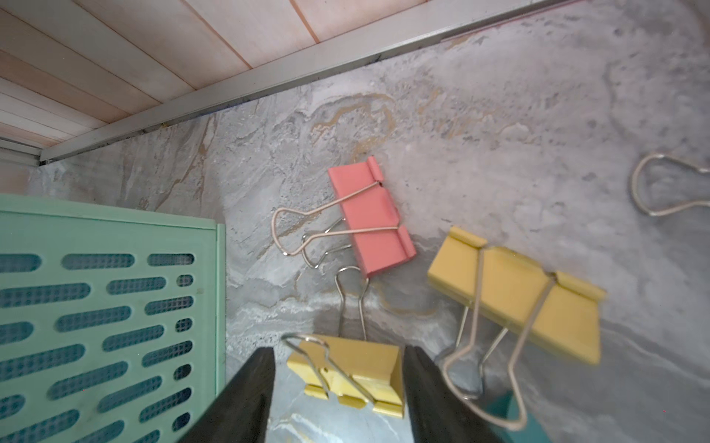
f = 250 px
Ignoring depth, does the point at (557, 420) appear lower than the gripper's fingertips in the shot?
Yes

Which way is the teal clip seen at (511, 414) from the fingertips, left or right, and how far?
6.3 cm to the right

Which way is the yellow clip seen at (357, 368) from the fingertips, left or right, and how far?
0.6 cm to the right

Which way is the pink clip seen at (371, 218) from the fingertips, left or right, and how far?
1.3 cm to the right

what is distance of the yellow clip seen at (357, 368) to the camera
Roughly 10.2 cm

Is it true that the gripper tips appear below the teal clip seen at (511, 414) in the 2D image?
No

